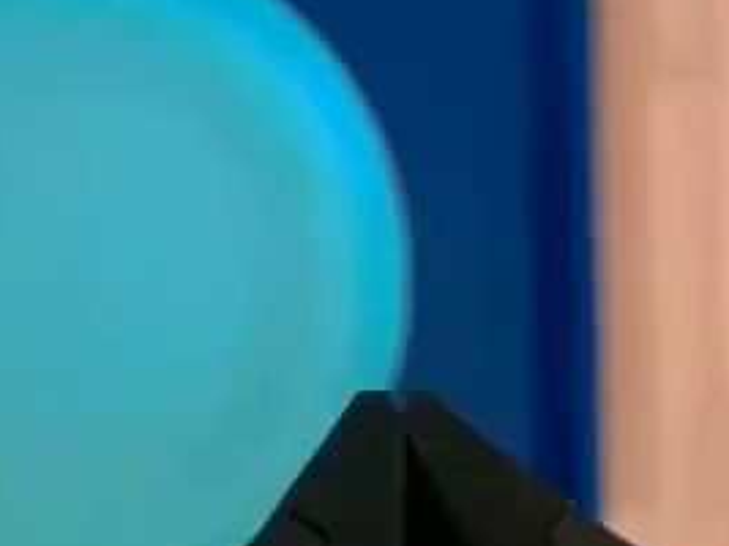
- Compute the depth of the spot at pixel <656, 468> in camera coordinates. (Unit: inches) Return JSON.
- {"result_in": 15.3}
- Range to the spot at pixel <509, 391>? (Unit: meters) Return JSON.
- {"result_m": 0.368}
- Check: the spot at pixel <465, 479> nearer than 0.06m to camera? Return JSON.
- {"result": false}
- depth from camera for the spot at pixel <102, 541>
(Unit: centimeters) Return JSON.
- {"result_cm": 31.0}
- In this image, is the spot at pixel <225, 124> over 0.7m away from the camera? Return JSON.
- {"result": false}
